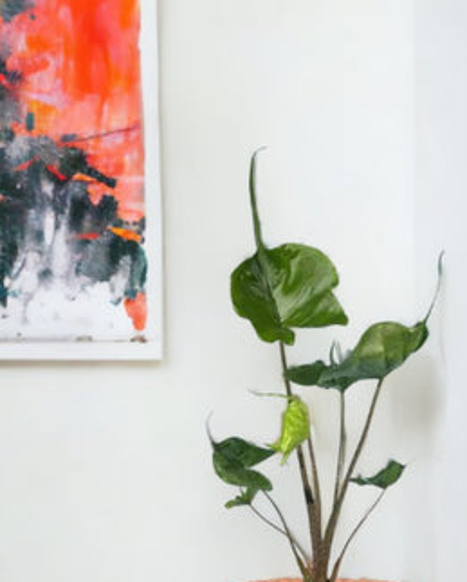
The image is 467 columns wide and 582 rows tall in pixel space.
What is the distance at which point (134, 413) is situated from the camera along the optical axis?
7.08 ft

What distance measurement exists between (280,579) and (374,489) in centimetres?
23

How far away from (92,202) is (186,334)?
0.27 meters

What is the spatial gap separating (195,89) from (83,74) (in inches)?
7.4

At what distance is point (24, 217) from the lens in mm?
2137

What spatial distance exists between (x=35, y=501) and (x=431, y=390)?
68 cm

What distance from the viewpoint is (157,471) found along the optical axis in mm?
2152

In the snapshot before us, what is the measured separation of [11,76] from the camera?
2151 millimetres

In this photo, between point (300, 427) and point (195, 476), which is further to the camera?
point (195, 476)

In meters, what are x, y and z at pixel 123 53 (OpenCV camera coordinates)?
(-0.18, -0.39, 2.16)

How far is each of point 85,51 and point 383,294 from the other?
636mm

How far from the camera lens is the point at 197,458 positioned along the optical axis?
215 centimetres

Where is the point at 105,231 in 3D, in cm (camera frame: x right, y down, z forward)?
(-21, -10, 214)

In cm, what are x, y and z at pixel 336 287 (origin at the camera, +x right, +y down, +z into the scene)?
(16, -1, 205)

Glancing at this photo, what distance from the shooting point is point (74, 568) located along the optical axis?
214 centimetres

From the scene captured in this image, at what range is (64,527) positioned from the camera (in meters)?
2.14

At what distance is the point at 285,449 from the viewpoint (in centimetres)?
180

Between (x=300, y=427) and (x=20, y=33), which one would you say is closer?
(x=300, y=427)

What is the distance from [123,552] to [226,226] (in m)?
0.57

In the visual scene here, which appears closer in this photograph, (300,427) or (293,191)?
(300,427)

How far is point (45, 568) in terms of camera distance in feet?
7.01
